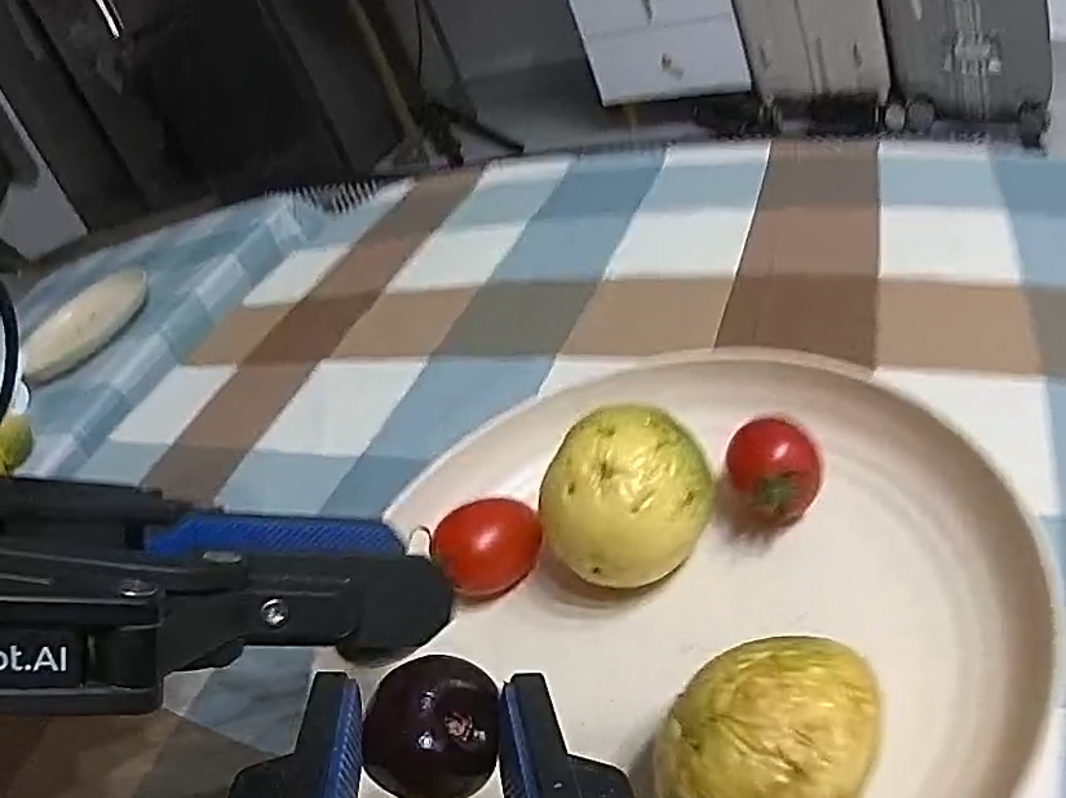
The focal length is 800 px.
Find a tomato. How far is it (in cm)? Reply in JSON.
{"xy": [486, 544], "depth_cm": 27.9}
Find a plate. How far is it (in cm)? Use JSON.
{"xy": [916, 555], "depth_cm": 23.3}
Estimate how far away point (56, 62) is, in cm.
277.1
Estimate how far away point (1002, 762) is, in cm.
16.2
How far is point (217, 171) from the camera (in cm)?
294.8
